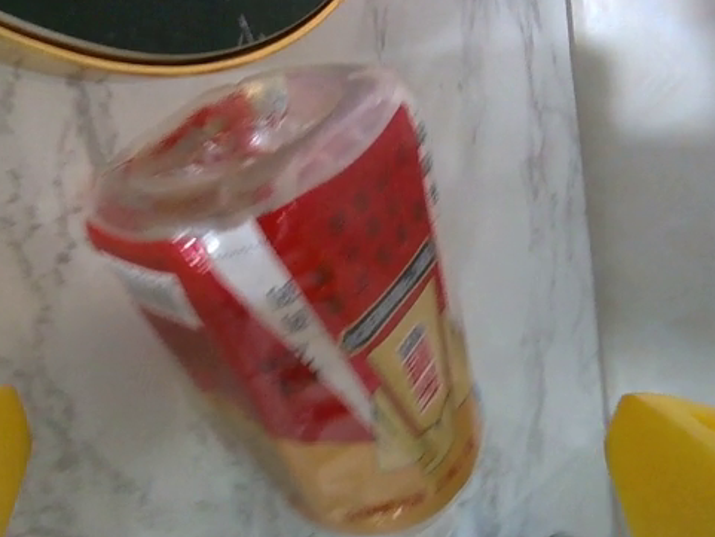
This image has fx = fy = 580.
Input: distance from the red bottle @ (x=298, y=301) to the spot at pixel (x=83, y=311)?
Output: Just about 6cm.
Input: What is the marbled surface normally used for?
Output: It is normally used as a flat place to set things down.
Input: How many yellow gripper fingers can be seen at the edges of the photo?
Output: Two yellow gripper fingers can be seen.
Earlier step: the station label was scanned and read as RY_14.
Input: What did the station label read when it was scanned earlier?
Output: The station label read RY_14.
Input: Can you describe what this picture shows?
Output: A shiny plastic-wrapped container in red and tan lies on a white marbled surface, with part of a dark, gold-rimmed object above it and yellow gripper fingers at the sides.
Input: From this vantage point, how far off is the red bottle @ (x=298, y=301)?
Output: About 9cm.
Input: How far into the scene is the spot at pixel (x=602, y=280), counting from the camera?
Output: Maybe 37cm.
